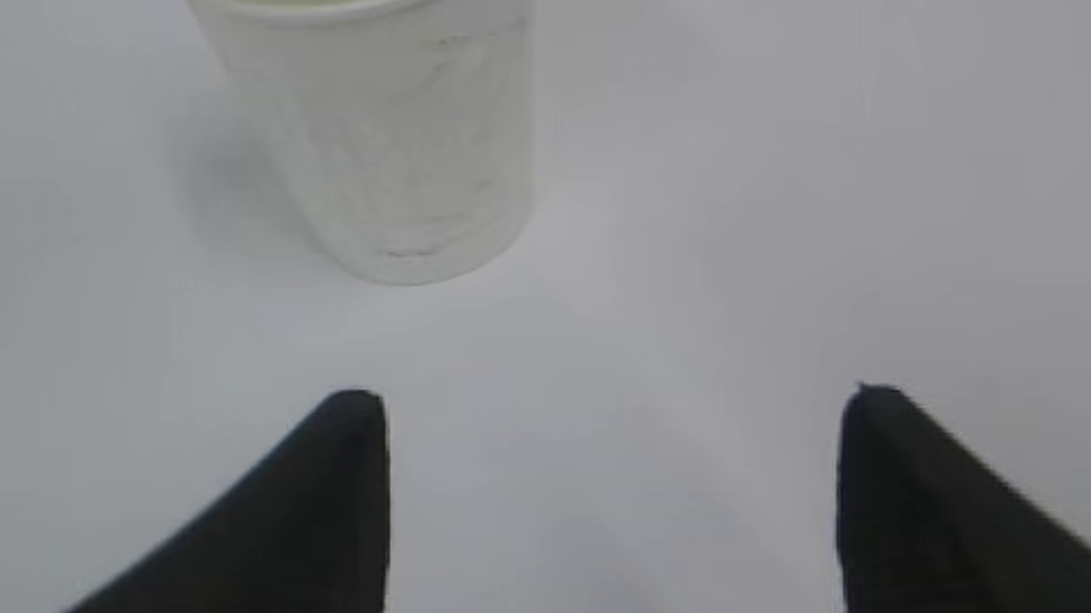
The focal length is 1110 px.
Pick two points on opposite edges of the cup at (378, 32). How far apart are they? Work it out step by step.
Actual size ≈ 6.2 cm
Edges: (204, 29), (530, 36)
Size in pixels = √((530 - 204)² + (36 - 29)²) = 326 px
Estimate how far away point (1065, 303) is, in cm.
23.5
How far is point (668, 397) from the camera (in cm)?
22.4
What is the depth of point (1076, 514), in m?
0.201
